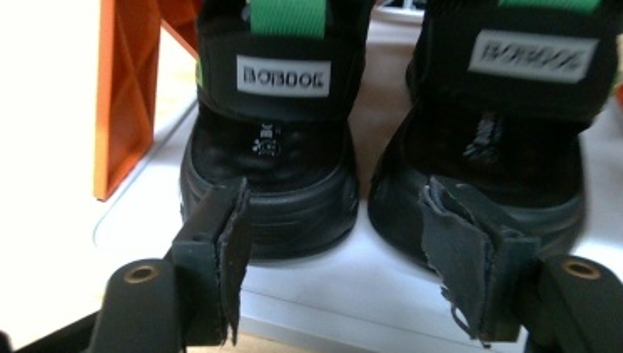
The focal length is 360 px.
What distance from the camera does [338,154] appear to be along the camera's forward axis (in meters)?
0.132

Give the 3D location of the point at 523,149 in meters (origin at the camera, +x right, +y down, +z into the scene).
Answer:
(0.070, -0.009, 0.120)

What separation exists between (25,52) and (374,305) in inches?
12.05

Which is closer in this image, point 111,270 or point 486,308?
point 486,308

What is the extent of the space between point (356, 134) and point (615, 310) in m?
0.141

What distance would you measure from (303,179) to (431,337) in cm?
6.6

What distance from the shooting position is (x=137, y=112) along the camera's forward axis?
0.537 ft

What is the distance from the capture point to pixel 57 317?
0.131 metres

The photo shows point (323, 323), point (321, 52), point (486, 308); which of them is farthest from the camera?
point (323, 323)

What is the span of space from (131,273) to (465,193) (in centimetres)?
7.1

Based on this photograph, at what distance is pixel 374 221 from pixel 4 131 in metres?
0.215

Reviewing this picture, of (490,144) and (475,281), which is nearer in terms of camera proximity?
(475,281)

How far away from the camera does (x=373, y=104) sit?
20.4 cm

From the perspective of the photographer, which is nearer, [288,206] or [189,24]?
[288,206]

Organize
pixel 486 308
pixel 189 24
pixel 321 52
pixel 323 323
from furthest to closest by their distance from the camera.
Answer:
pixel 189 24
pixel 323 323
pixel 321 52
pixel 486 308

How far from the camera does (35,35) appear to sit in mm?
284

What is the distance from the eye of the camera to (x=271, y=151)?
0.126 meters

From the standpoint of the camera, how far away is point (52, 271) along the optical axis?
14.3 centimetres

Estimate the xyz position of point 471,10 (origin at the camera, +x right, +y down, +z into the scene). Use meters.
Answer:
(0.042, -0.044, 0.096)

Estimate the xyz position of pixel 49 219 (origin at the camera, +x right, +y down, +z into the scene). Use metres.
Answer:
(-0.118, 0.020, 0.161)

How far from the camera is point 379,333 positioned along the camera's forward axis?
11.8cm

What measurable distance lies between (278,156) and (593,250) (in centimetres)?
12.4

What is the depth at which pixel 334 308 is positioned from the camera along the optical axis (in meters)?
0.124
